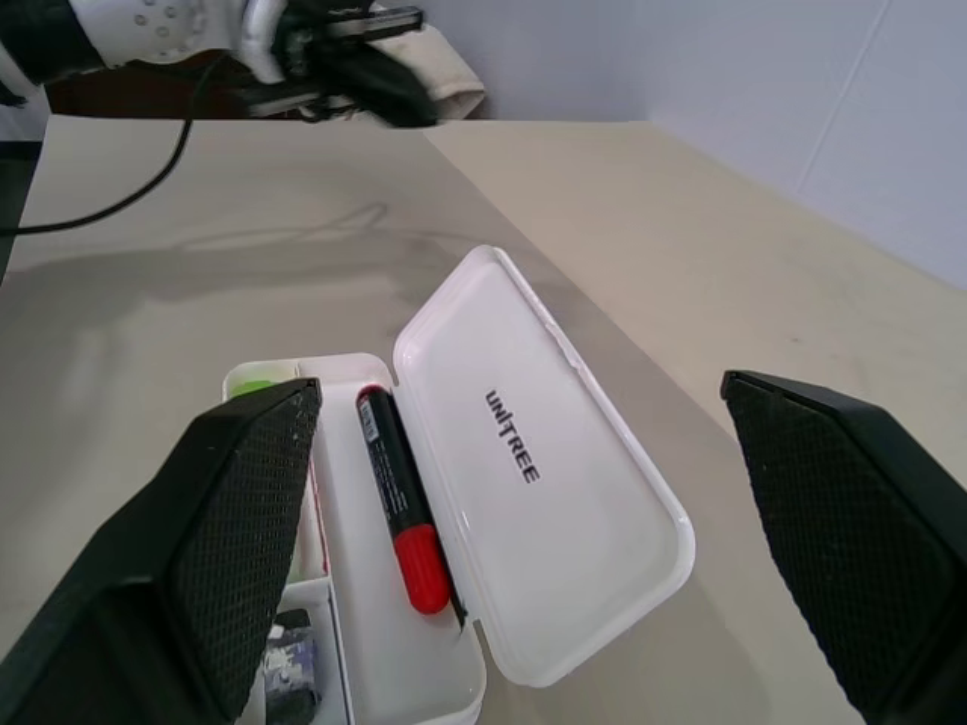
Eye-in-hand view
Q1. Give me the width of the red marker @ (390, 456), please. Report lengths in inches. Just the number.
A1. 0.7

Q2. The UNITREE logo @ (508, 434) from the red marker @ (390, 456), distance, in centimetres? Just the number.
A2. 6.1

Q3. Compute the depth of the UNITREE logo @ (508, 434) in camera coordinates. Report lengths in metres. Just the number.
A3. 0.247

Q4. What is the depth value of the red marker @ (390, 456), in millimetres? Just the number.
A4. 275

